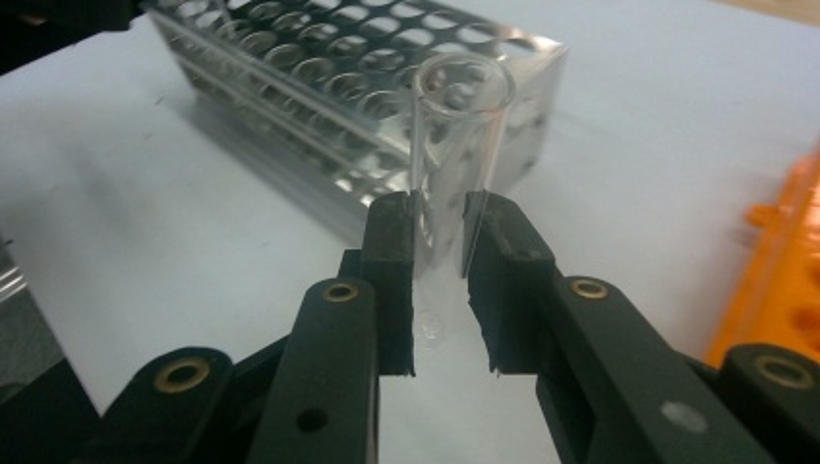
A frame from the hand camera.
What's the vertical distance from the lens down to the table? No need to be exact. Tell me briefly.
The camera is at 19 centimetres.

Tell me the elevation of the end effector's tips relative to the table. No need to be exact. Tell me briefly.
The tips are 9 centimetres up.

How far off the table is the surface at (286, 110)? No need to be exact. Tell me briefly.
Its height is 4 centimetres.

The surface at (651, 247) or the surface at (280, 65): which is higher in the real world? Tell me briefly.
The surface at (280, 65) is higher.

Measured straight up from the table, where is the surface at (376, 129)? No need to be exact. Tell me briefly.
Its height is 7 centimetres.

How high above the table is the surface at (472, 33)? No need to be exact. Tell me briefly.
It's 7 centimetres up.

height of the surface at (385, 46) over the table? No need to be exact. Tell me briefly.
Its height is 7 centimetres.

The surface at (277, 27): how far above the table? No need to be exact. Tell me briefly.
It's 7 centimetres up.

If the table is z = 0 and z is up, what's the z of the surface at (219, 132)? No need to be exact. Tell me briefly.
It's 0 centimetres up.

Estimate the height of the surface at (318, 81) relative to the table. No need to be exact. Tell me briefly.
It's 7 centimetres up.

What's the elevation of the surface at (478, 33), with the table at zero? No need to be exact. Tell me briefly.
Its height is 7 centimetres.

